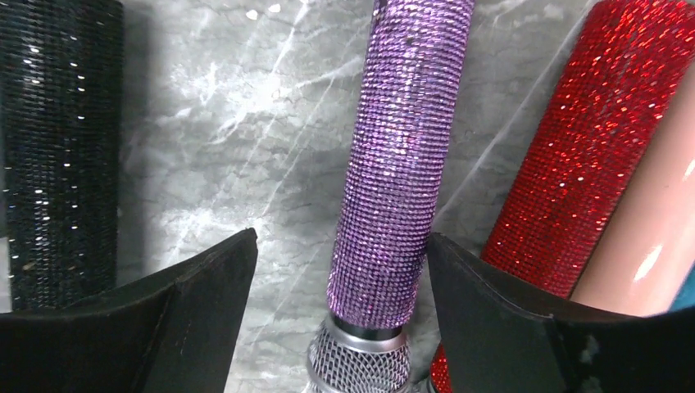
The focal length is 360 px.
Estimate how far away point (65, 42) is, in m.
0.13
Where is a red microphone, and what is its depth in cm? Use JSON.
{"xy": [574, 164], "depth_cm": 13.7}
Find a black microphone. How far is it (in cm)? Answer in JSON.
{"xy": [57, 147], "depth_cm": 14.2}
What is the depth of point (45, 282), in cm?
15.6
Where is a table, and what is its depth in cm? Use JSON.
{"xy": [229, 123], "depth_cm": 17.0}
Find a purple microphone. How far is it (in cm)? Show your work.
Pixel: (393, 164)
Opposite edges: (344, 188), (435, 202)
Apparent span = √((435 - 344)² + (202 - 188)²) = 92 px
Physical span ≈ 3.7 cm
Distance from the camera = focal length × physical span / apparent span = 360 × 3.7 / 92 = 14.5 cm
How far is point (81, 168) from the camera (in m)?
0.15
